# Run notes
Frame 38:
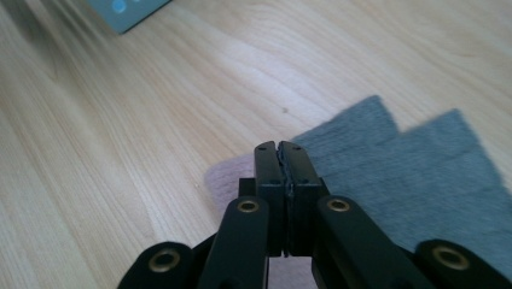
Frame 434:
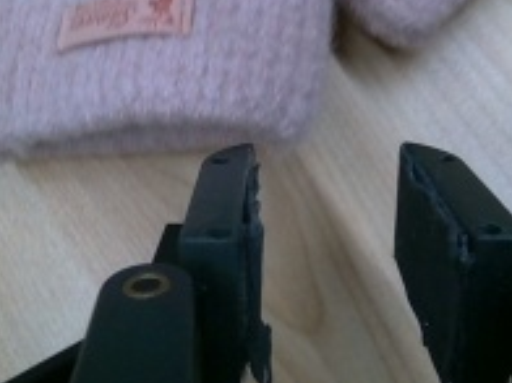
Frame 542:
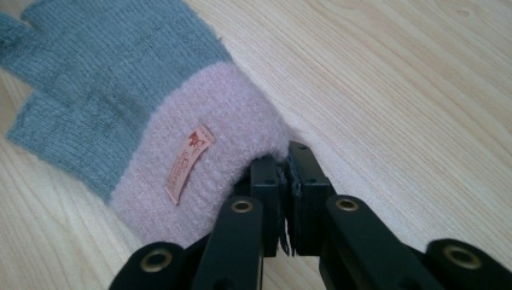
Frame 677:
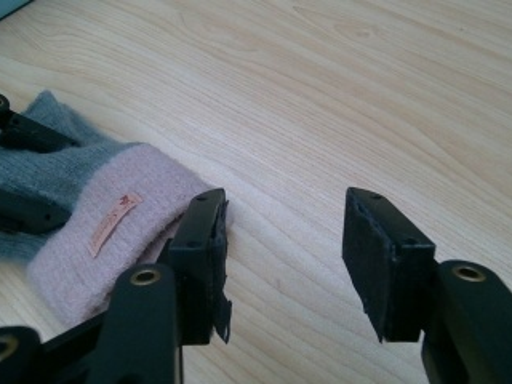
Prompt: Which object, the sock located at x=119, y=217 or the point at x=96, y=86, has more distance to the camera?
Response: The point at x=96, y=86.

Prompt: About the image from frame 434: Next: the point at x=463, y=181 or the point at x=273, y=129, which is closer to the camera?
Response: The point at x=463, y=181.

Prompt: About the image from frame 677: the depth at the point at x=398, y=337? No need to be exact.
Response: 8cm.

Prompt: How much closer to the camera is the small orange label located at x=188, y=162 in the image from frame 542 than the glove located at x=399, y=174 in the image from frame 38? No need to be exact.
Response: 6cm.

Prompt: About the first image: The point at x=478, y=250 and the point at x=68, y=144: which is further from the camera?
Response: The point at x=68, y=144.

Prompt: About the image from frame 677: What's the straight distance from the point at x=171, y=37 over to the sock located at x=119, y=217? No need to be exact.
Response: 17cm.

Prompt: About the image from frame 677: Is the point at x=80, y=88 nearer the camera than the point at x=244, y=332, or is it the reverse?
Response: The point at x=244, y=332.

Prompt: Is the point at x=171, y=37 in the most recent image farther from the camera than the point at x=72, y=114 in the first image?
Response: Yes.

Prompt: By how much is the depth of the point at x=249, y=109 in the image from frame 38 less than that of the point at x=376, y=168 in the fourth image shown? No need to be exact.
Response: 3cm.

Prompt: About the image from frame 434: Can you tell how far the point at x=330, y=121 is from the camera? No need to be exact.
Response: 13cm.

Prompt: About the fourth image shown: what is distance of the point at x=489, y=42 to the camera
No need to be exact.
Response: 26cm.

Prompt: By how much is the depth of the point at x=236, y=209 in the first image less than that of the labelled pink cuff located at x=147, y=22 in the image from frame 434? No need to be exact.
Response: 5cm.

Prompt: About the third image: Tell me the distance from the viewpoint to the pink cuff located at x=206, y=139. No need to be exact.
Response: 10cm.

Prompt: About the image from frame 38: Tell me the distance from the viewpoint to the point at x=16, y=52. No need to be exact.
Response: 21cm.

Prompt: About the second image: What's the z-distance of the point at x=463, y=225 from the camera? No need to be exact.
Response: 7cm.

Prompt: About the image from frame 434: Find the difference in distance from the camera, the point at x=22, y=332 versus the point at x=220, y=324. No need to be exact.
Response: 6cm.

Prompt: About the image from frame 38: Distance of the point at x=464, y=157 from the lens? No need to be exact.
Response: 15cm.

